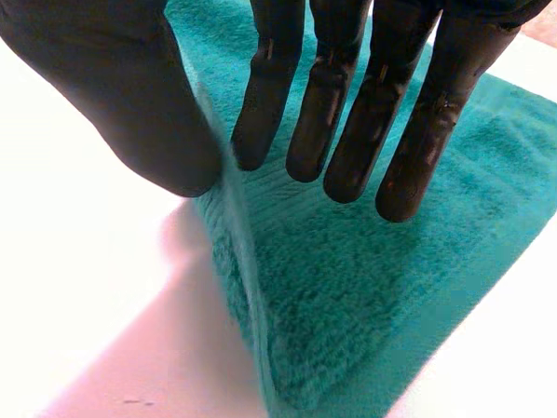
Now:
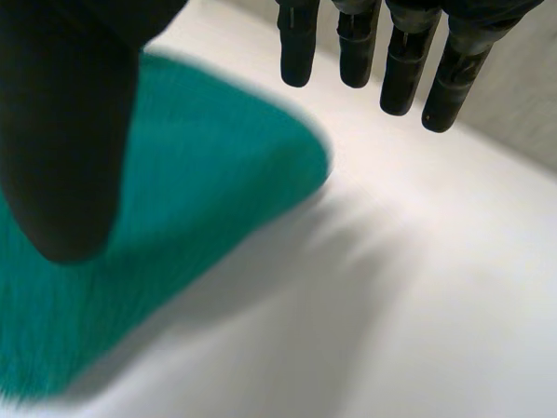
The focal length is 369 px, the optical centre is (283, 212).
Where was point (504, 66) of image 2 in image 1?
out of view
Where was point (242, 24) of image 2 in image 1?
out of view
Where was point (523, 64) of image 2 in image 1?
out of view
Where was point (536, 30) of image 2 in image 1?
out of view
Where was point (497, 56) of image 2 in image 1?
out of view
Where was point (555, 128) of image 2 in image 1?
out of view
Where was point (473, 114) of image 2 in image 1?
out of view
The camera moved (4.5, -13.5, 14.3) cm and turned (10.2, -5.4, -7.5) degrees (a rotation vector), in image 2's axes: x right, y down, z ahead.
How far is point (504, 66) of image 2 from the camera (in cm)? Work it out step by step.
In image 1: out of view, so can't triangulate
Depth: about 49.8 cm
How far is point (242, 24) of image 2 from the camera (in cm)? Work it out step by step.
In image 1: out of view, so can't triangulate
Depth: about 67.7 cm
